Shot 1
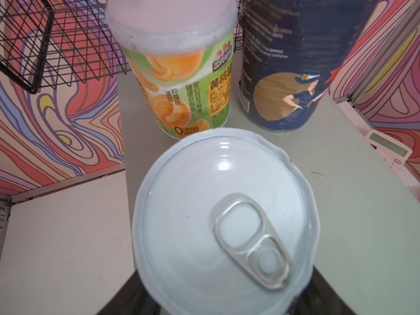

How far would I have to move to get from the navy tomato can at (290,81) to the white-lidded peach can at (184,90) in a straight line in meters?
0.072 meters

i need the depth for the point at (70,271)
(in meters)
0.444 meters

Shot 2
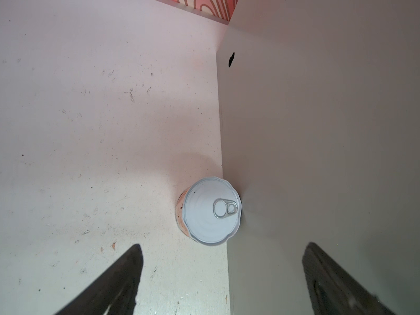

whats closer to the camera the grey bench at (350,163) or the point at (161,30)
The grey bench at (350,163)

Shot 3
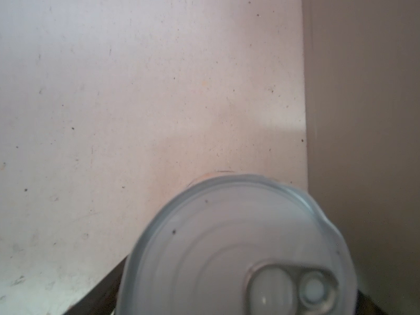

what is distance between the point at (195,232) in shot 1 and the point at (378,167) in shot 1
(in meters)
0.162 meters

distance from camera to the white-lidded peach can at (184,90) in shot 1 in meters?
0.114 meters

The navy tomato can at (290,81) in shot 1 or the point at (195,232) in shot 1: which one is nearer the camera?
The point at (195,232) in shot 1

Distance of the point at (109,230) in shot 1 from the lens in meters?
0.479 meters

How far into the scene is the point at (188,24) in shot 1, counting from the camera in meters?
0.091 meters

